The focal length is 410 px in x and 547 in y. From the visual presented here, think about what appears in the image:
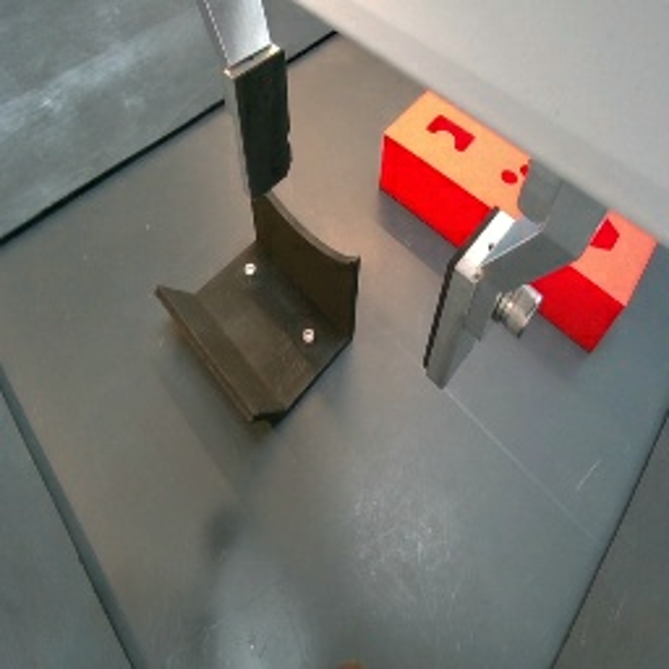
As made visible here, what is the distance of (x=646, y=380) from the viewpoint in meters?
0.328

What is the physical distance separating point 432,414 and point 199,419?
17.9cm

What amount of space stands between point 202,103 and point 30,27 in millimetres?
165

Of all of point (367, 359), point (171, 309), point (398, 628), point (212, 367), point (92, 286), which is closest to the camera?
point (398, 628)

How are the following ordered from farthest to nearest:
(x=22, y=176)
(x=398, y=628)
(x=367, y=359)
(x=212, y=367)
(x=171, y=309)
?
(x=22, y=176)
(x=367, y=359)
(x=171, y=309)
(x=212, y=367)
(x=398, y=628)

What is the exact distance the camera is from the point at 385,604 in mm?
257

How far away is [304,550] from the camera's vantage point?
27.1 centimetres

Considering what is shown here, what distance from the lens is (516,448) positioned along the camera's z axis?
303 millimetres

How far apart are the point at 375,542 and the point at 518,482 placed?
0.110 metres

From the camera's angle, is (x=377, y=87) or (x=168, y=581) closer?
(x=168, y=581)

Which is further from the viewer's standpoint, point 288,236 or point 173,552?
point 288,236

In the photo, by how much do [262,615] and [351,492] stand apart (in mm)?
83

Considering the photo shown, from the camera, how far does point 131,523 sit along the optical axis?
27.8 cm

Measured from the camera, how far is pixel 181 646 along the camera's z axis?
0.246 metres

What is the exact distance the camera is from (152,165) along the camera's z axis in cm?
44.0

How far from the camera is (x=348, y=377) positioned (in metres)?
0.328

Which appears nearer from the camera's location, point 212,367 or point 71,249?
point 212,367

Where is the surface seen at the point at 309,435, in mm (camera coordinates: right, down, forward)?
(-13, 57, 306)

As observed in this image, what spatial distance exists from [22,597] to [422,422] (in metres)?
0.264

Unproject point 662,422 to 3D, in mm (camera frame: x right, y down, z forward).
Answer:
(259, 51, 312)

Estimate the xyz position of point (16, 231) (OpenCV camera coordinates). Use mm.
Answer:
(-305, -76, 397)

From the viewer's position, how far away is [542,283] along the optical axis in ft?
1.116

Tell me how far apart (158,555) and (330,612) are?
0.117m
